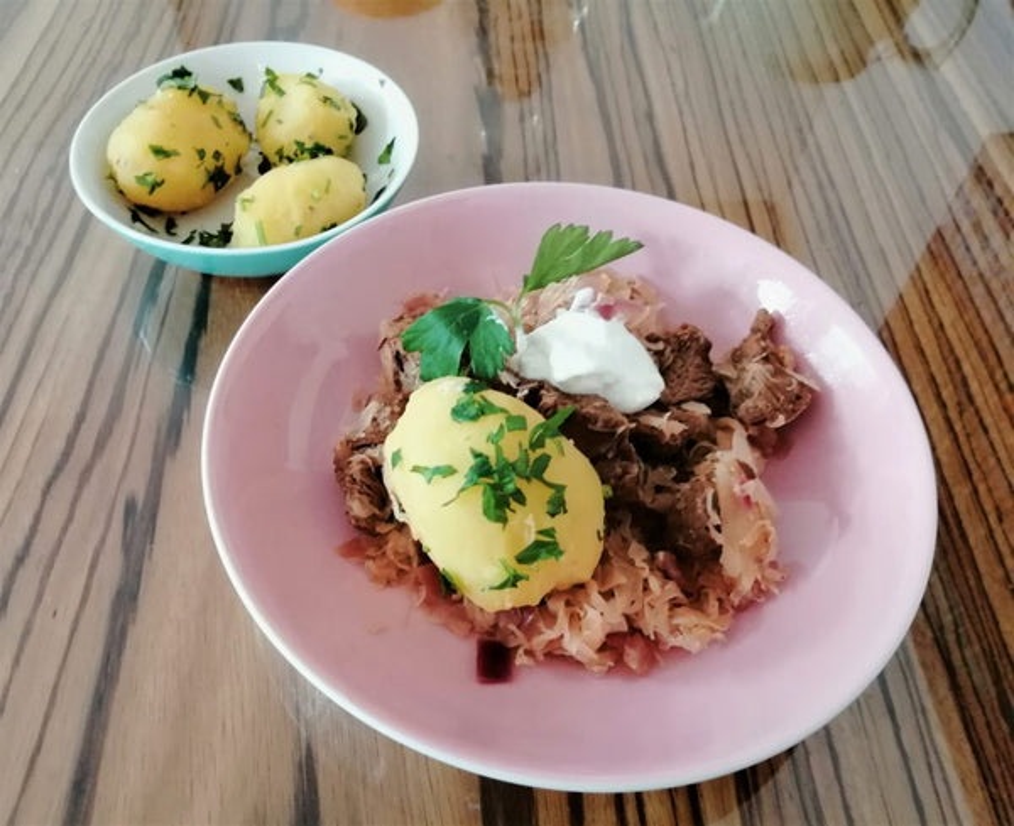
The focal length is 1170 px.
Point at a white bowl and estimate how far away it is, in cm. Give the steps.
Location: (220, 210)
Opposite edges: (78, 190), (413, 108)
Size in the image = sqrt((413 - 78)^2 + (190 - 108)^2) = 345 px
True size: about 15.1 cm
Depth = focal length * true size / size in the image = 1170 * 15.1 / 345 = 51.2 cm
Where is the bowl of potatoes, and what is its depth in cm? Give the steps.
Location: (245, 156)
Opposite edges: (73, 179), (418, 129)
Size in the image = sqrt((418 - 73)^2 + (179 - 129)^2) = 349 px
True size: about 14.8 cm
Depth = focal length * true size / size in the image = 1170 * 14.8 / 349 = 49.6 cm
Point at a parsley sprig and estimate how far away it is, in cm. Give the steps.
Location: (499, 318)
Opposite edges: (419, 367), (610, 232)
Size in the image = sqrt((610 - 419)^2 + (367 - 232)^2) = 234 px
True size: about 7.9 cm
Depth = focal length * true size / size in the image = 1170 * 7.9 / 234 = 39.5 cm
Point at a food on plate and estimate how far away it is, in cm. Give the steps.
Location: (629, 450)
Opposite edges: (372, 396), (774, 517)
Size in the image = sqrt((774 - 372)^2 + (517 - 396)^2) = 420 px
True size: about 14.3 cm
Depth = focal length * true size / size in the image = 1170 * 14.3 / 420 = 39.8 cm
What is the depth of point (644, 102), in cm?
58.8
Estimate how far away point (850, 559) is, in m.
0.376
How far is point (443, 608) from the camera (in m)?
0.380
